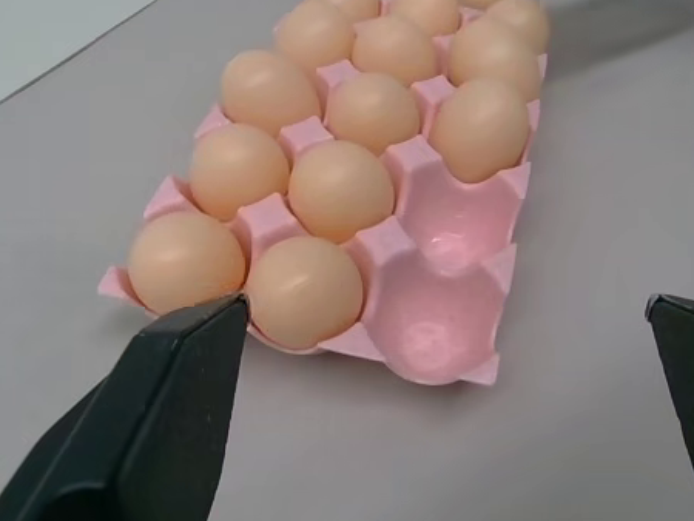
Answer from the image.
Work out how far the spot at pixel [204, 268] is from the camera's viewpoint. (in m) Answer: 0.204 m
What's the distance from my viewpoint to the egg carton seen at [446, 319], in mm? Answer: 217 mm
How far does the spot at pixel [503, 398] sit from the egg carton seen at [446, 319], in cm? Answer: 3.4 cm
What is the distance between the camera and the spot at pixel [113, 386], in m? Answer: 0.070 m
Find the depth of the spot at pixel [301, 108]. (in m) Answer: 0.259 m
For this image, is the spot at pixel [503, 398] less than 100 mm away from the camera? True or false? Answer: False
